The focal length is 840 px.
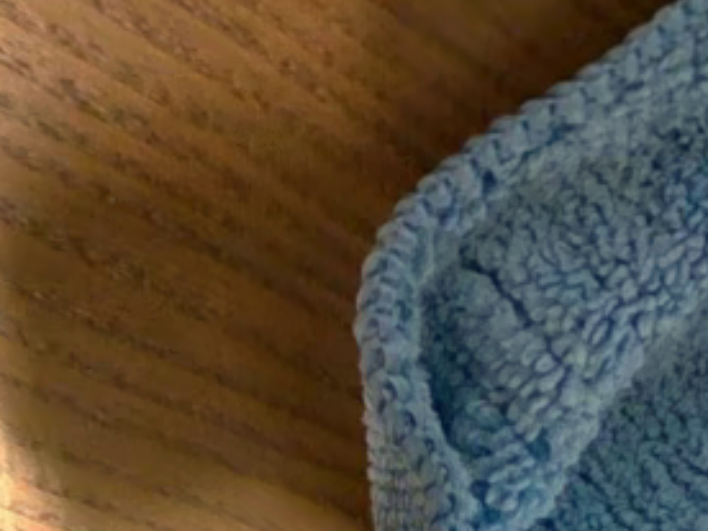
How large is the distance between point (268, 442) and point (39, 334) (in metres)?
0.03

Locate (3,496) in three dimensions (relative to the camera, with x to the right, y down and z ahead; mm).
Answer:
(-35, 23, 85)

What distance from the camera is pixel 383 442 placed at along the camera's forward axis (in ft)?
0.26

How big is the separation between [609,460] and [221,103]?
5.7 centimetres

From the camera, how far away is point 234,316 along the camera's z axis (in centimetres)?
8.3

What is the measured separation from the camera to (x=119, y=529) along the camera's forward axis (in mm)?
90

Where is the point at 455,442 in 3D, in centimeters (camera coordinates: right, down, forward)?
(1.1, 1.8, 8.5)

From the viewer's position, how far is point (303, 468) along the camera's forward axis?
0.09 m

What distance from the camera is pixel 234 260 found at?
0.264ft

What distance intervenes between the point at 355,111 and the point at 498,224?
1.8 centimetres

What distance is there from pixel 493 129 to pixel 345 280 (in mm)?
21

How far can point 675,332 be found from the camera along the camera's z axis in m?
0.09

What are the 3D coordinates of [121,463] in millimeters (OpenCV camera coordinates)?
(-24, 20, 87)

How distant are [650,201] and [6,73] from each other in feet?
0.20

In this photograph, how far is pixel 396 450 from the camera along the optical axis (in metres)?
0.08

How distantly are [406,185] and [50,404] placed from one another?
0.04 m

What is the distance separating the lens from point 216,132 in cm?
7.5

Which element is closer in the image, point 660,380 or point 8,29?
point 8,29

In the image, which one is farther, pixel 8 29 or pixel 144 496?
pixel 144 496

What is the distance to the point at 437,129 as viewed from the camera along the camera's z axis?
80 millimetres
